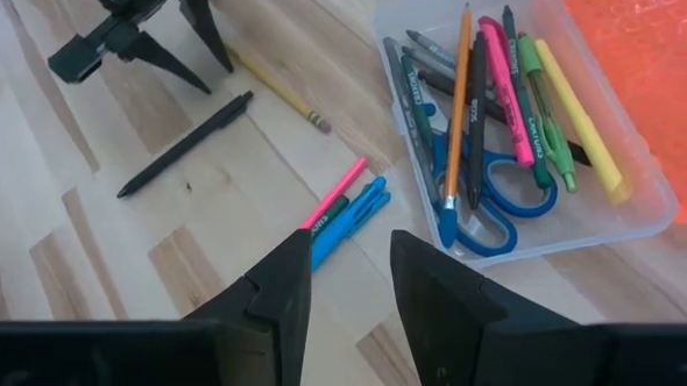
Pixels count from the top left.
Check whether the blue-handled scissors at (496, 205) lies right of the TCP.
Answer:
Yes
how far is the black pen at (235, 107) in front of gripper along the direction its pointing
Answer:
Approximately 23.5 cm
From the jaws, how far left or right is the black pen at (235, 107)?
Answer:
8.1 cm left
What advance is still needed to bring the fingertips level with the blue-handled scissors at (496, 205)?
Answer:
Approximately 13.6 cm
From the camera, how far is the pink pencil at (346, 181)?
Answer:
Approximately 28.6 cm
